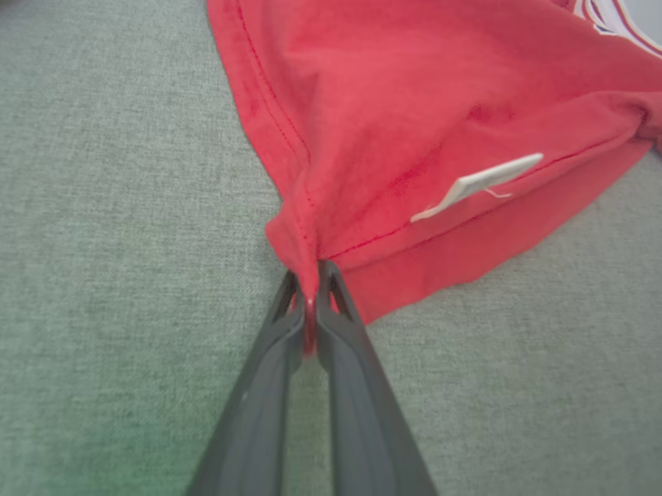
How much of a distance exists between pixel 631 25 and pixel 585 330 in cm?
35.3

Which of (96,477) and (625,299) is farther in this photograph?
(625,299)

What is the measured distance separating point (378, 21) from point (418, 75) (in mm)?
41

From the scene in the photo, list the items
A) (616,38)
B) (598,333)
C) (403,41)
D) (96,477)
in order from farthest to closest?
(616,38) > (403,41) > (598,333) > (96,477)

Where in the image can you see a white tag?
(476,183)

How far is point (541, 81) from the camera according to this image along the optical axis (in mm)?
187

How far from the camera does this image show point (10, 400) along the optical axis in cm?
7.5

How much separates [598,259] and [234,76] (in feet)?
0.590

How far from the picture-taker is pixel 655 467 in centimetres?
11.6

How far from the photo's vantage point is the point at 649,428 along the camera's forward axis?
0.398ft

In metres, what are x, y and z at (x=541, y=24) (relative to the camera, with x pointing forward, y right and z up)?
(0.188, 0.115, 0.122)

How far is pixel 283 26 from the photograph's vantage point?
0.144 meters

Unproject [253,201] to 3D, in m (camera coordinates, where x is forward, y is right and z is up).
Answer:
(0.119, -0.028, 0.017)

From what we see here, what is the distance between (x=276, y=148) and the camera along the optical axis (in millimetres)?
130

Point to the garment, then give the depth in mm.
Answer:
[416,104], 133 mm

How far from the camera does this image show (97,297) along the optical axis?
91 mm

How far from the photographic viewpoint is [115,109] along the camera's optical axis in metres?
0.124

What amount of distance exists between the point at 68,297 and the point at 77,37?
0.410 feet

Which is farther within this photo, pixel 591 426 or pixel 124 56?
pixel 124 56
